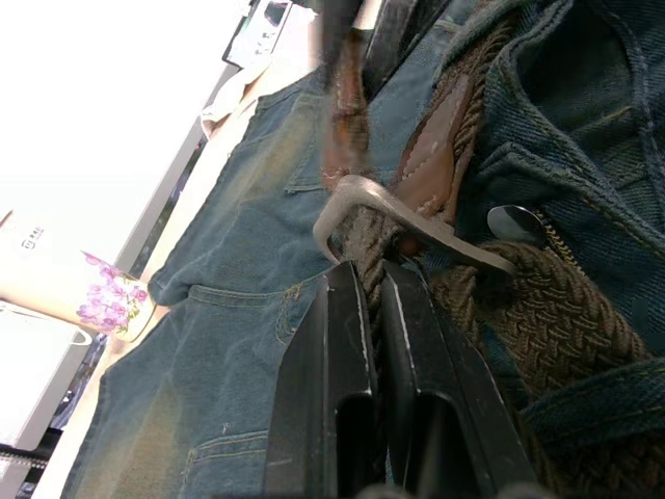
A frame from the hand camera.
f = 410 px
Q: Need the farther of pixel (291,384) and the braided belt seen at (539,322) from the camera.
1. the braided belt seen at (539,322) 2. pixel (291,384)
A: 1
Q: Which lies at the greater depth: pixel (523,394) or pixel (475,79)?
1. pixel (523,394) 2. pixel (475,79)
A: 2
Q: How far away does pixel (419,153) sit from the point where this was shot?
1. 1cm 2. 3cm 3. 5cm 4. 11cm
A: 4
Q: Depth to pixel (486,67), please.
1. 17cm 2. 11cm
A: 2
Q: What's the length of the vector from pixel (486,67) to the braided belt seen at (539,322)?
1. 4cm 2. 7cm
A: 2
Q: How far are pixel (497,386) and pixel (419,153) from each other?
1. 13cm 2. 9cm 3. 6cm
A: 3
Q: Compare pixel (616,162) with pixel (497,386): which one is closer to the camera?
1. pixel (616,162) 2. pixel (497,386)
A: 2
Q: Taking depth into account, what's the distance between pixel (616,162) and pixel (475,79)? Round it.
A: 5cm
